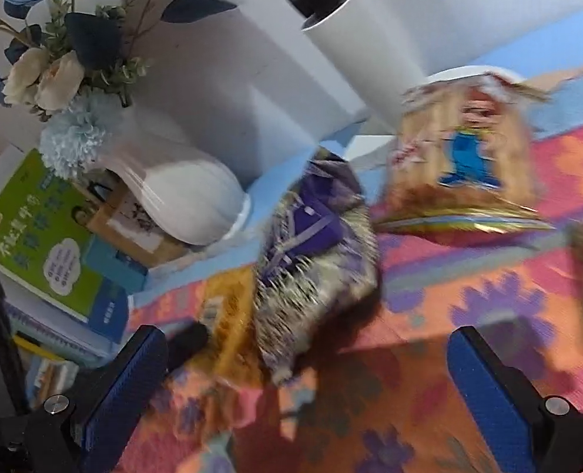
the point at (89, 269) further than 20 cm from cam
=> yep
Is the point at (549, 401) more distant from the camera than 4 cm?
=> yep
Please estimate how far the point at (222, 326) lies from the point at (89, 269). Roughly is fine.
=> 33 cm
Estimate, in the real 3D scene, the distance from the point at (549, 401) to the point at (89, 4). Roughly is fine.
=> 41 cm
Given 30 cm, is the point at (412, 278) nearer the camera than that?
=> yep
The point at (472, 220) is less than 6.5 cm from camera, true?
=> nope
